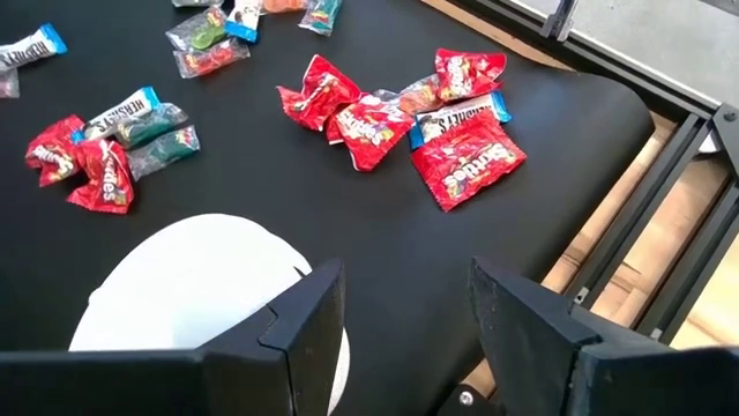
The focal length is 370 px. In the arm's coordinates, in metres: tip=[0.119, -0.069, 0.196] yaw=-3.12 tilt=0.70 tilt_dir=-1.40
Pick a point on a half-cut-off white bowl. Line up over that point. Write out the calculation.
Half-cut-off white bowl: at (198, 288)
Going straight down, the gripper lands at: (422, 312)
Gap right in the picture ≈ -0.156 m
Gap up in the picture ≈ 0.013 m
Picture right, in the arm's axes = (cos(yaw), sin(yaw)) = (cos(-3.12), sin(-3.12)) = (-1.000, -0.022)
Picture up, in the arm's axes = (-sin(yaw), cos(yaw)) = (0.022, -1.000)
Move = gap right · picture right + gap up · picture up = -0.156 · (-1.000, -0.022) + 0.013 · (0.022, -1.000) = (0.156, -0.010) m
Target = tip + move = (0.119, -0.069) + (0.156, -0.010) = (0.275, -0.079) m
Length of the move = √(0.156² + (-0.010)²) = 0.156 m
Lined up to begin with (within 0.02 m)? 0.156 ≥ 0.02, so no
